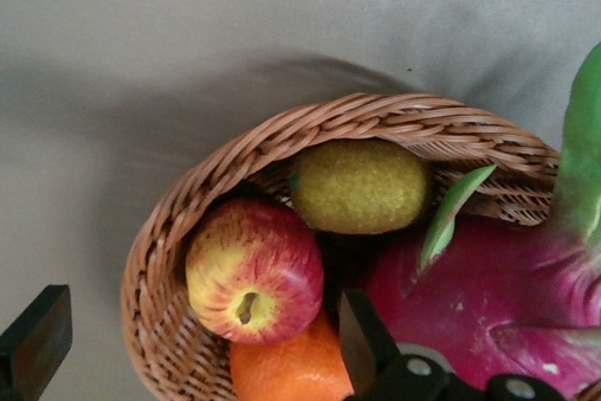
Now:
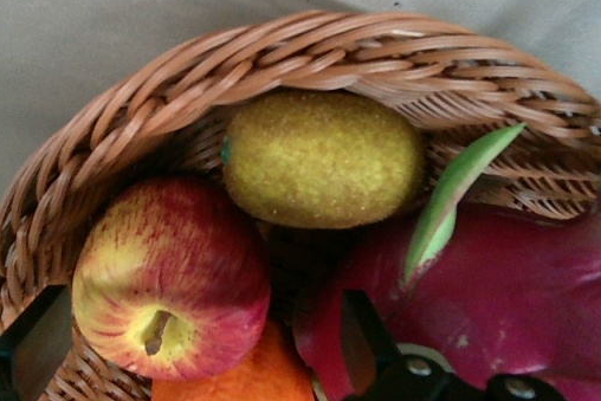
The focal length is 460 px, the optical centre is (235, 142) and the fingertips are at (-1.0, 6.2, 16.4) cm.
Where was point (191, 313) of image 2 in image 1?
[275, 293]
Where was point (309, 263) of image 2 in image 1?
[346, 260]
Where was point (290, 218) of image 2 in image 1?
[341, 227]
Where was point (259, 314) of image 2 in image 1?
[319, 294]
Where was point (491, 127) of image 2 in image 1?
[479, 161]
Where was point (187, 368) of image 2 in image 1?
[268, 334]
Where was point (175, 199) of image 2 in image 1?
[259, 215]
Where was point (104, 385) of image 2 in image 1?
[193, 354]
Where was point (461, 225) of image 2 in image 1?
[458, 230]
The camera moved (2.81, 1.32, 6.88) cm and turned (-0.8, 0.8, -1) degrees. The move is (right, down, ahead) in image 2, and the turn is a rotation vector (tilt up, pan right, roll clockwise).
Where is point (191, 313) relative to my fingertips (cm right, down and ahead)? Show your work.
Match in image 1: (275, 293)
Lens distortion: small
Corrected for the turn = (275, 293) rotated by (0.8, -0.8, 1) degrees = (266, 286)
Shift in x = 266 - 191 = 75 px
Pixels from centre = 266 - 235 = 31 px
Depth = (focal length * move right - pixels from centre * move ahead) / shift = (460 * 2.81 - 31 * 6.88) / 75 = (1292.6 - 213.28) / 75 = 1079.32 / 75 = 14.4 cm
Right of the camera = (x - centre x) * depth / focal length = (191 - 235) * 14.4 / 460 = -1.4 cm
Down from the camera = (y - centre y) * depth / focal length = (313 - 142) * 14.4 / 460 = 5.4 cm
Offset = (right, down, depth) - fingertips = (-1.4, 5.4, 14.4) - (-1.0, 6.2, 16.4) = (-0.4, -0.8, -2.0) cm
Is that point where the fingertips would close? maybe
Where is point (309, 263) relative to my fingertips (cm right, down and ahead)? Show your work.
Match in image 1: (346, 260)
Lens distortion: small
Corrected for the turn = (346, 260) rotated by (0.8, -0.8, 1) degrees = (337, 255)
Shift in x = 337 - 309 = 28 px
Pixels from centre = 337 - 235 = 102 px
Depth = (focal length * move right - pixels from centre * move ahead) / shift = (460 * 2.81 - 102 * 6.88) / 28 = (1292.6 - 701.76) / 28 = 590.84 / 28 = 21.1 cm
Right of the camera = (x - centre x) * depth / focal length = (309 - 235) * 21.1 / 460 = 3.4 cm
Down from the camera = (y - centre y) * depth / focal length = (263 - 142) * 21.1 / 460 = 5.6 cm
Offset = (right, down, depth) - fingertips = (3.4, 5.6, 21.1) - (-1.0, 6.2, 16.4) = (4.4, -0.6, 4.7) cm
Is that point where the fingertips would close? no
